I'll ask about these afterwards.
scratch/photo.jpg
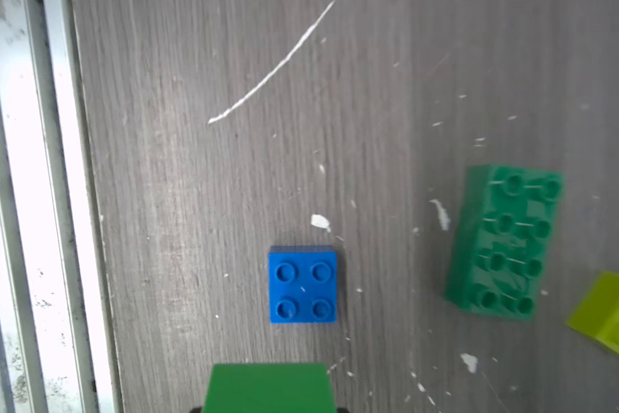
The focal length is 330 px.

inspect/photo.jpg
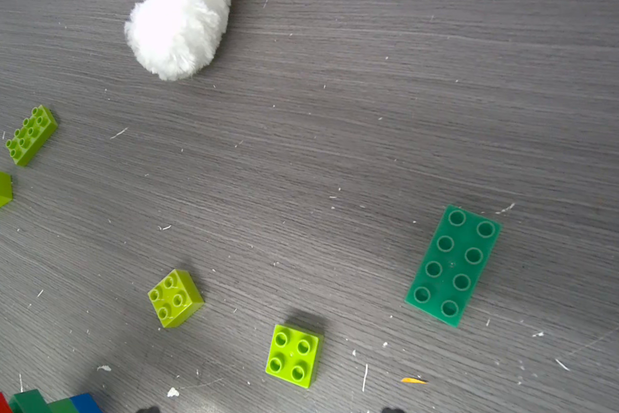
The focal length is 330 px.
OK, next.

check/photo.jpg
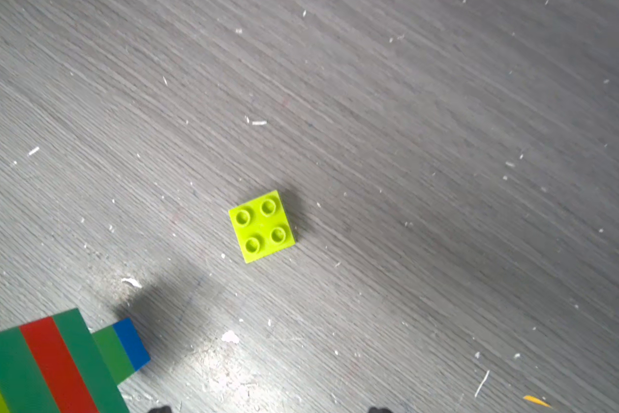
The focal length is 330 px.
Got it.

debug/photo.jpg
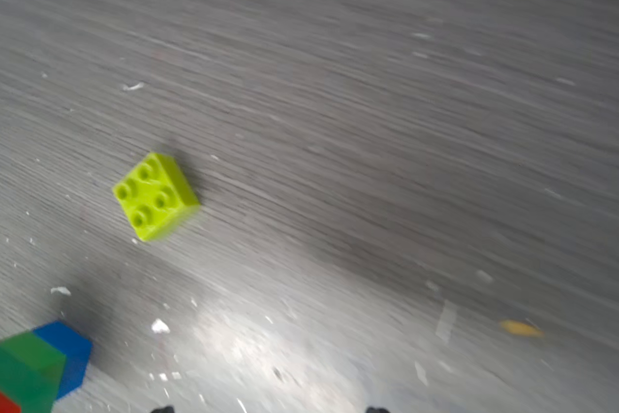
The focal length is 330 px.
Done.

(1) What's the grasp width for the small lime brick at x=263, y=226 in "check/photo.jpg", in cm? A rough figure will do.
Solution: 3
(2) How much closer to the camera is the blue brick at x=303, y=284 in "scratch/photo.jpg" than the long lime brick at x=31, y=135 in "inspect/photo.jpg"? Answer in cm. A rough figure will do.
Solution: 23
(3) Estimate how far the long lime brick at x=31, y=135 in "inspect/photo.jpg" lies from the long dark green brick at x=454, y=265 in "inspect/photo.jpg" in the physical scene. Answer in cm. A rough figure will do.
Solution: 45
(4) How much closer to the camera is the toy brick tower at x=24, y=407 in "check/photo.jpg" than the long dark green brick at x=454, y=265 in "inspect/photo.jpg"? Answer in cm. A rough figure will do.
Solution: 7
